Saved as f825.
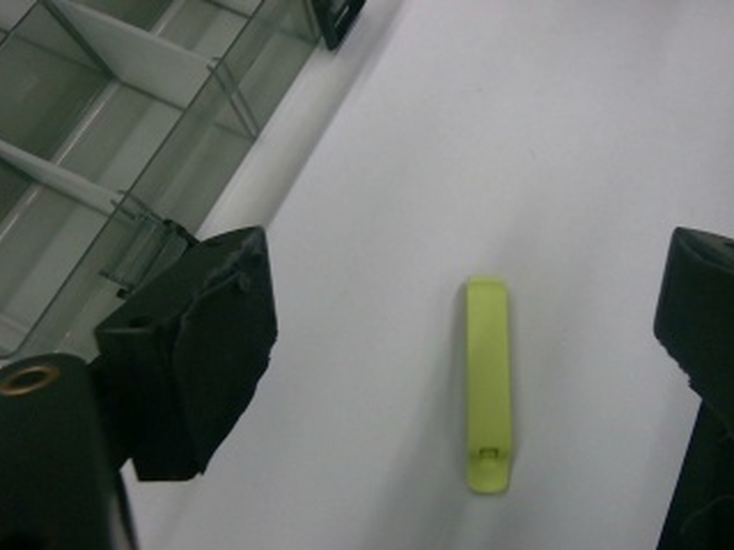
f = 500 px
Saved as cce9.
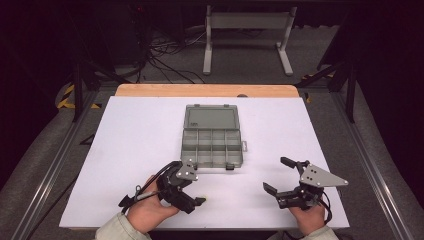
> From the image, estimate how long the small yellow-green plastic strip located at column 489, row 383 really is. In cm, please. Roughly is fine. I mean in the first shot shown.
7 cm
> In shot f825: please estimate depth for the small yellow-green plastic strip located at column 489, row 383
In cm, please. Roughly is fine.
15 cm
